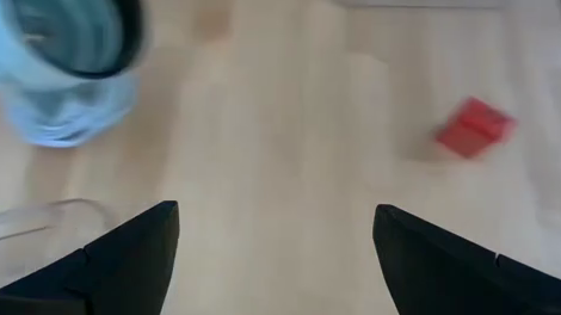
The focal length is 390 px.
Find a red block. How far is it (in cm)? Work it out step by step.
Location: (480, 125)
Opposite edges: (457, 153), (493, 107)
Size in pixels = sqrt((493 - 457)**2 + (153 - 107)**2) = 58 px
Physical size ~ 5.8 cm
Distance = focal length * physical size / size in pixels = 390 * 5.8 / 58 = 39.0 cm
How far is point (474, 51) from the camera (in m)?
0.455
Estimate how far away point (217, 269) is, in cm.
35.5
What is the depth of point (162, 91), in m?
0.430
